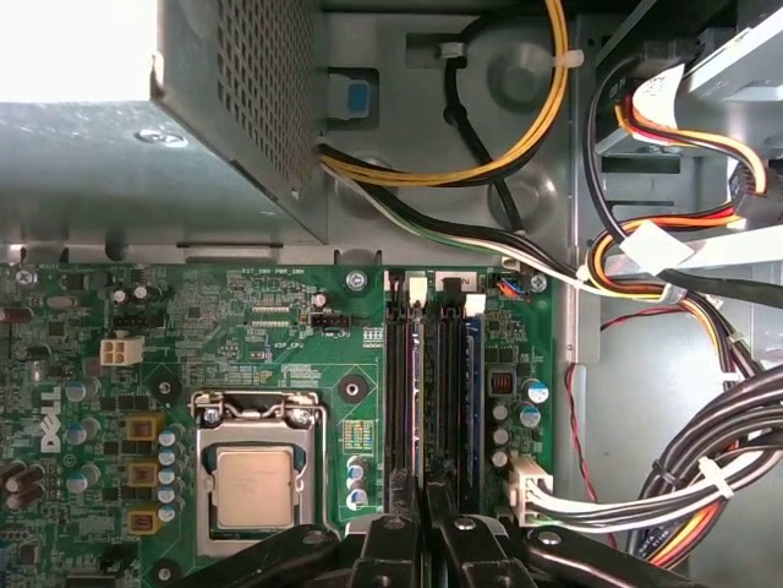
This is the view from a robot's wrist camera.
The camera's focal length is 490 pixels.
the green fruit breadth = Not in frame
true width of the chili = Not found
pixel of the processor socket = x=255, y=472
